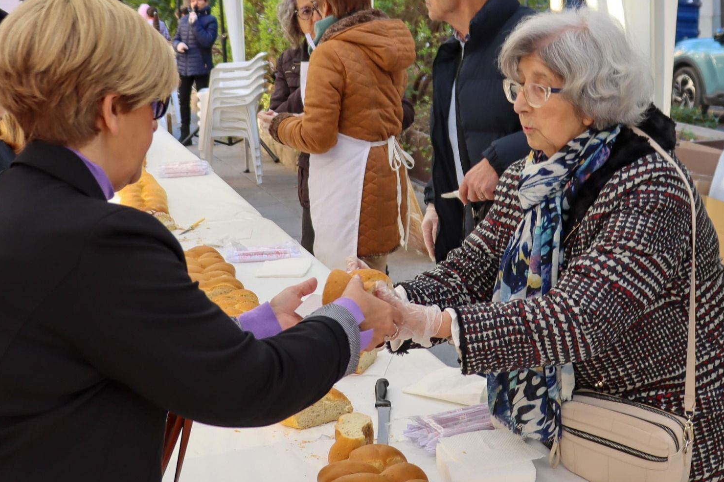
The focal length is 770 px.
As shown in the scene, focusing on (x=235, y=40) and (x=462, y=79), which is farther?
(x=235, y=40)

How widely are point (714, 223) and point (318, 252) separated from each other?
83.2 inches

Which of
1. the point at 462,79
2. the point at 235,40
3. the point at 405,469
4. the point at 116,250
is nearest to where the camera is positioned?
the point at 116,250

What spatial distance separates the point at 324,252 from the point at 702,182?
219 cm

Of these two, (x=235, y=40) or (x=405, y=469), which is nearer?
(x=405, y=469)

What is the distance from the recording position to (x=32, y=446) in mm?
1103

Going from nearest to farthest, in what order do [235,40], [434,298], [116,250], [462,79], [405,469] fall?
[116,250], [405,469], [434,298], [462,79], [235,40]

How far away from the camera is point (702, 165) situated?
4952 millimetres

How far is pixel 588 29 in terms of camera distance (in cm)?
182

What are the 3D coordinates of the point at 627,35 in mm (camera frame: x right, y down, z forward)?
(641, -497, 1883)

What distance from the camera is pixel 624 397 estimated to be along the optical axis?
1.78m

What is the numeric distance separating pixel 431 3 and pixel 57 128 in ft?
7.54

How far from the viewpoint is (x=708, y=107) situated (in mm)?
11352

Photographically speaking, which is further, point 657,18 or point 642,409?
point 657,18

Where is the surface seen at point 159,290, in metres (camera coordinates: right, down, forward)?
(-0.29, 0.07, 1.10)

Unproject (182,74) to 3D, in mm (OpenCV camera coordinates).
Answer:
(-2530, -2357, 10897)

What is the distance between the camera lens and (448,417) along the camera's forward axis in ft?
6.38

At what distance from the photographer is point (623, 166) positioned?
1.75 metres

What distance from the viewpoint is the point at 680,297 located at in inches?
69.1

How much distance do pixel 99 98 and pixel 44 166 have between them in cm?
13

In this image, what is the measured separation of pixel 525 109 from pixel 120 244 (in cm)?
116

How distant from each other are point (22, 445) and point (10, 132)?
2.57 ft

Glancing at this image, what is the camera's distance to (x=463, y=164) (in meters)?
3.32
